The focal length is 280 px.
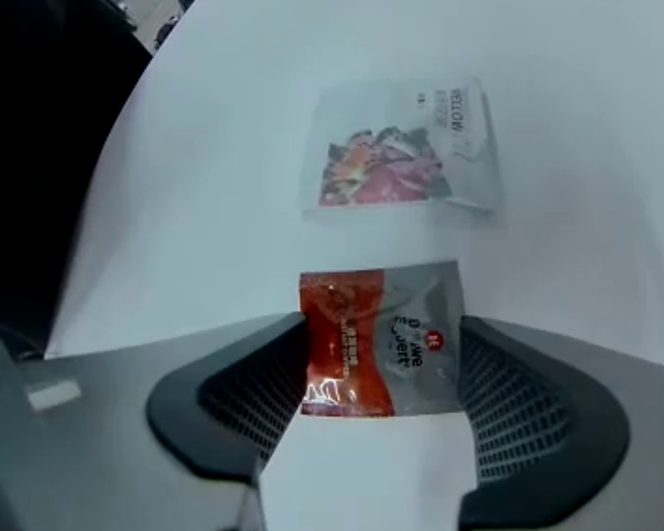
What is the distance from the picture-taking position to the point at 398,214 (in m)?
0.127

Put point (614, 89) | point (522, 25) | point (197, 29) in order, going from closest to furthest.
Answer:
point (614, 89), point (522, 25), point (197, 29)

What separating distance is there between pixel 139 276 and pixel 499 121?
0.740 ft

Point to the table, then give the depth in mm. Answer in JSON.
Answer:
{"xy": [578, 89], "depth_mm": 107}

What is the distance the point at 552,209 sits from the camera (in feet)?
0.346

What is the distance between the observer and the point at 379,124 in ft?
0.456

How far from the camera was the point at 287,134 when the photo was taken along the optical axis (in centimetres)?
15.4

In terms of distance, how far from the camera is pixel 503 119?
119 mm

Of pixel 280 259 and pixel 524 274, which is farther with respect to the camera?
pixel 280 259

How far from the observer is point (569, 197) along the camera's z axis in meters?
0.103

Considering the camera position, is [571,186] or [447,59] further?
[447,59]

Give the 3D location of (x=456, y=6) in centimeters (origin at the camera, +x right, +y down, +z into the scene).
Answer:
(9.1, -19.6, 14.4)

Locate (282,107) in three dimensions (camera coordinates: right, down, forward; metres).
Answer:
(-0.035, -0.097, 0.161)

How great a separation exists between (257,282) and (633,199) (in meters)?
0.193

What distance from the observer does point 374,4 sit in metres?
0.165

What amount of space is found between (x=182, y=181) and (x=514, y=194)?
191 mm

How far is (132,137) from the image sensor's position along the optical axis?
0.200 meters

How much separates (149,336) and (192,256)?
0.051 m
